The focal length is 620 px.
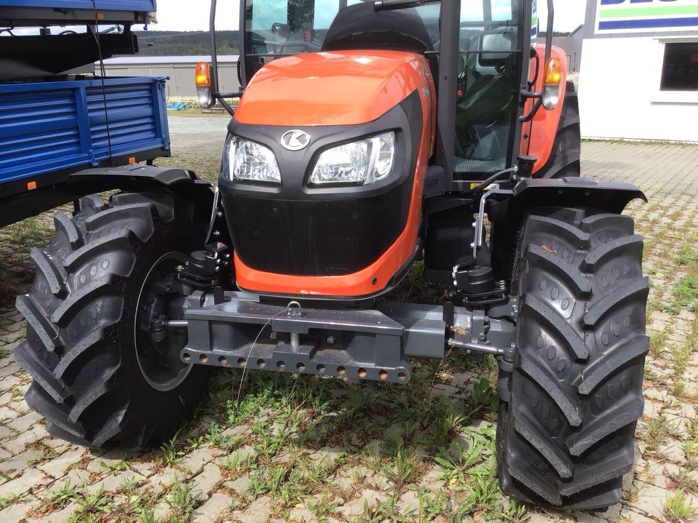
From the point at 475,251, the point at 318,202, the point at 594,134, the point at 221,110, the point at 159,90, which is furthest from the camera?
the point at 221,110

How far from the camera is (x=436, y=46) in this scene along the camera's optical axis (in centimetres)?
322

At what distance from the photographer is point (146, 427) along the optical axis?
2.80 metres

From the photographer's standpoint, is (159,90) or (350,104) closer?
(350,104)

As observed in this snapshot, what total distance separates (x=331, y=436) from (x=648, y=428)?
1548mm

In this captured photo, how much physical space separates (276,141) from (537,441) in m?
1.45

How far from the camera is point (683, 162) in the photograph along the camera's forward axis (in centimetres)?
1120

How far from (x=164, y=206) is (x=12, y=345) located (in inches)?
75.1

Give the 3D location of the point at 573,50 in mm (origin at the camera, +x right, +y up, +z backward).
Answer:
(12829, 12051, -35594)

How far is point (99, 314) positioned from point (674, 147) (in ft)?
44.0

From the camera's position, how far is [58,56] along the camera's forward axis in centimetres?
614

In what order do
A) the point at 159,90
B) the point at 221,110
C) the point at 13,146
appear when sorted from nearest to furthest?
the point at 13,146 → the point at 159,90 → the point at 221,110

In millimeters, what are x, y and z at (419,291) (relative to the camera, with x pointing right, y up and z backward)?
(528, -228, -4699)

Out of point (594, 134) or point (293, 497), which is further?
point (594, 134)

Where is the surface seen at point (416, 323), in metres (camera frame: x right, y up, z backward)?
(0.26, -0.24, -2.43)

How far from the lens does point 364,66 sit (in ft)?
8.52

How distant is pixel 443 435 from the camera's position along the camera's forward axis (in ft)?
9.66

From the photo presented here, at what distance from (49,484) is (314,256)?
1.58 m

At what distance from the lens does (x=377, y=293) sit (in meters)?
2.45

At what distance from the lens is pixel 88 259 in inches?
104

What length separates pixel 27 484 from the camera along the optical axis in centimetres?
272

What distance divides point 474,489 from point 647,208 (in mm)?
6090

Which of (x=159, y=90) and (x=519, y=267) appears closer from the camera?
(x=519, y=267)
